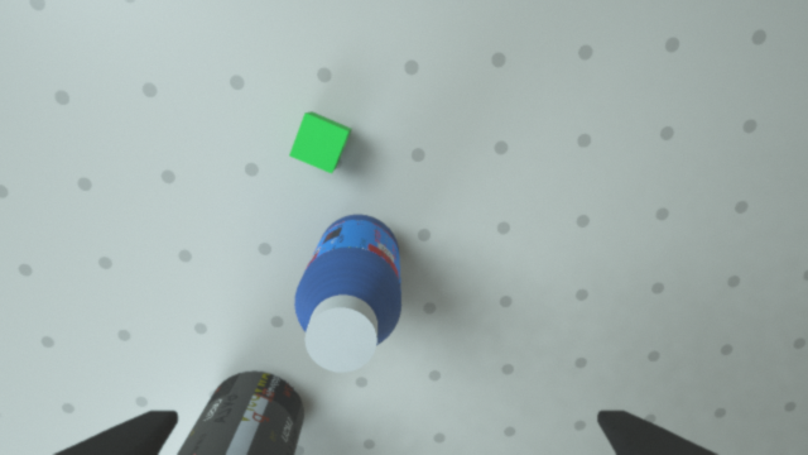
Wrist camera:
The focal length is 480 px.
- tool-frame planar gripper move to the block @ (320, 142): left 1.6 in / up 1.9 in
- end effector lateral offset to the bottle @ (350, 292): left 0.7 in
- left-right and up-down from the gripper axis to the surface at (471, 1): right 1.8 in / up 4.9 in
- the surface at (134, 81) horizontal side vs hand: left
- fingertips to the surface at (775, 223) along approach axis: 8.0 in
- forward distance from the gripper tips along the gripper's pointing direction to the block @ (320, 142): 6.9 in
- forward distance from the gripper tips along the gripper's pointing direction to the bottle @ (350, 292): 4.0 in
